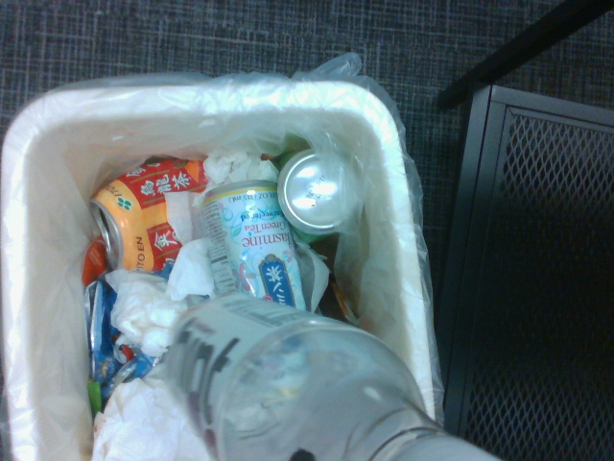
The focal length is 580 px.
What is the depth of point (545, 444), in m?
0.632
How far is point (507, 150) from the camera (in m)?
0.626
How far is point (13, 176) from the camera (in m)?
0.328
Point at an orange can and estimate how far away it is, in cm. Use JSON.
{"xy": [129, 208], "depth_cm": 41.4}
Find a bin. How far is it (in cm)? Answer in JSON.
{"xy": [78, 136], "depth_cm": 34.7}
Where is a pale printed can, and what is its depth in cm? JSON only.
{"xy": [254, 263], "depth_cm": 39.7}
